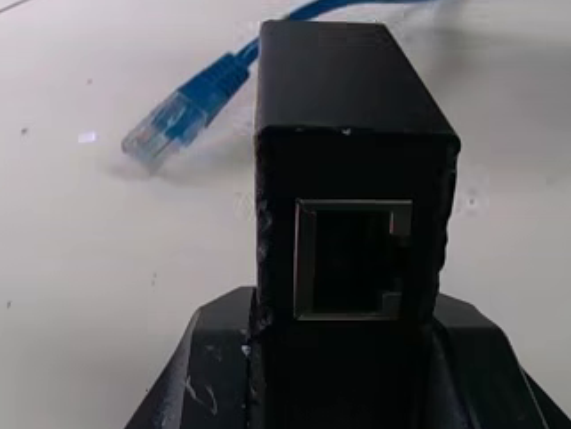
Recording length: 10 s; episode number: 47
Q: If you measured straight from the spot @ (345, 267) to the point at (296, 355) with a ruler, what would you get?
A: roughly 1.1 cm
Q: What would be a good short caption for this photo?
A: Blue cable beside a black device's port
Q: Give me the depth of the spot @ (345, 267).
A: roughly 7.5 cm
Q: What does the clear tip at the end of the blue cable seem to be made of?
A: Transparent plastic
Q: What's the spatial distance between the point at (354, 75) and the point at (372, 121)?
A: roughly 1.4 cm
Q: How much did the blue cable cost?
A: The photo can't show what the cable cost.
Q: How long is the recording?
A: 10 s
